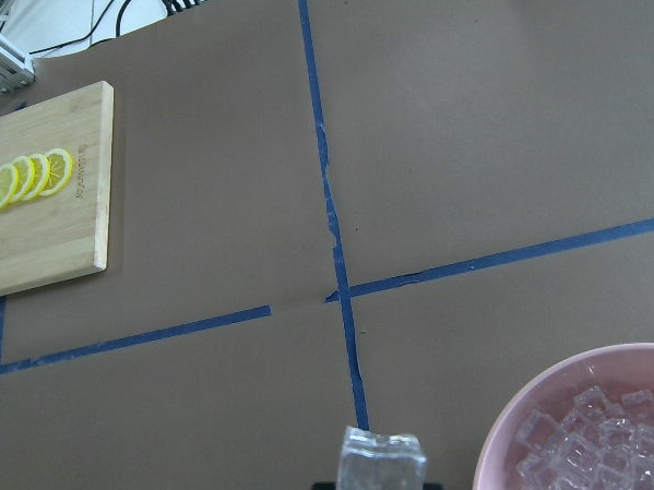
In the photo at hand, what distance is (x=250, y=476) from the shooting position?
429 millimetres

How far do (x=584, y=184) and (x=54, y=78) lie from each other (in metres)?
0.649

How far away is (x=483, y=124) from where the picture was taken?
18.19 inches

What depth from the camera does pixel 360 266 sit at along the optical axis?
1.500 ft

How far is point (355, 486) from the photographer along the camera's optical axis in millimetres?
151

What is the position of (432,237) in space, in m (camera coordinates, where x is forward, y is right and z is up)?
(0.444, 0.094, 0.007)

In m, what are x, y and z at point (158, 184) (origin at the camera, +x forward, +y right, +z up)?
(0.559, -0.185, 0.066)

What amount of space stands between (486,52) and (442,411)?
0.335 meters

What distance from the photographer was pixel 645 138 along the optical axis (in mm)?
413

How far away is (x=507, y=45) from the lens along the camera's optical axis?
479 mm

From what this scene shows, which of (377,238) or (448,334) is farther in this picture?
(377,238)

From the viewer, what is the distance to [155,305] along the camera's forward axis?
20.15 inches

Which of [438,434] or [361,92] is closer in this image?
[438,434]

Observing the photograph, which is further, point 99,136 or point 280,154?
point 99,136

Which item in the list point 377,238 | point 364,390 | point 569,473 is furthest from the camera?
point 377,238

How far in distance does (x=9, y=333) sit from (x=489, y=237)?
0.515 m

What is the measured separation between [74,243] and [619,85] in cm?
55.6

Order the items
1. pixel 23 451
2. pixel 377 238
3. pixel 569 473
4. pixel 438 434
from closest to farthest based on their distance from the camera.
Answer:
pixel 569 473
pixel 438 434
pixel 377 238
pixel 23 451

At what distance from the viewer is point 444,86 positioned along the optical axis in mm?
486

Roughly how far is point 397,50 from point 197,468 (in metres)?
0.444

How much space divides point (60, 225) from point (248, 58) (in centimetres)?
28.1

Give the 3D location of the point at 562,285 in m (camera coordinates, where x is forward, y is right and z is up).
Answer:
(0.399, 0.188, -0.032)

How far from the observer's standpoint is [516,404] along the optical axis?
296 mm
